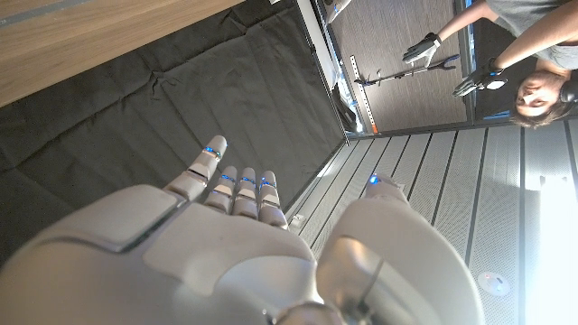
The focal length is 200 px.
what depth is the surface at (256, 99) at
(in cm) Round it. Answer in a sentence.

The surface at (256, 99) is at a depth of 92 cm.

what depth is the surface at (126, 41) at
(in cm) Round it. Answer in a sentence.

The surface at (126, 41) is at a depth of 48 cm.

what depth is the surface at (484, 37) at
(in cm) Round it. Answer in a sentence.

The surface at (484, 37) is at a depth of 152 cm.

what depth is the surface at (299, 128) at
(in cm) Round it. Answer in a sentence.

The surface at (299, 128) is at a depth of 109 cm.

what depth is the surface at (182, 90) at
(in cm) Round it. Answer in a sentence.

The surface at (182, 90) is at a depth of 72 cm.

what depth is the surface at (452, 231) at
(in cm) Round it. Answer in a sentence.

The surface at (452, 231) is at a depth of 131 cm.

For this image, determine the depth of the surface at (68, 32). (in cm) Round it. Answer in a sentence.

The distance between the camera and the surface at (68, 32) comes out to 34 cm.

